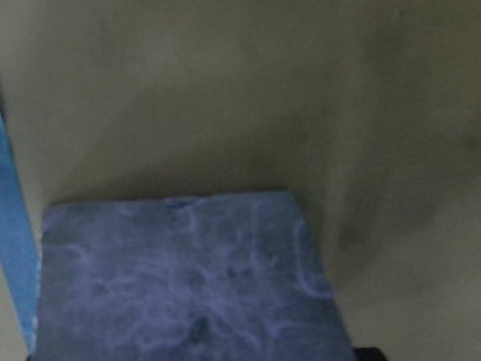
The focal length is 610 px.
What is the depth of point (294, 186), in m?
0.154
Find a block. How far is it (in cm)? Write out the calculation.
Pixel: (195, 353)
Edges: (37, 332), (345, 332)
Apparent size = 345 − 37 = 308 px
Physical size ≈ 5.9 cm
Distance from the camera = focal length × physical size ÷ apparent size = 610 × 5.9 ÷ 308 = 11.7 cm
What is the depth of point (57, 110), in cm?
13.6
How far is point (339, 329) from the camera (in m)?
0.119
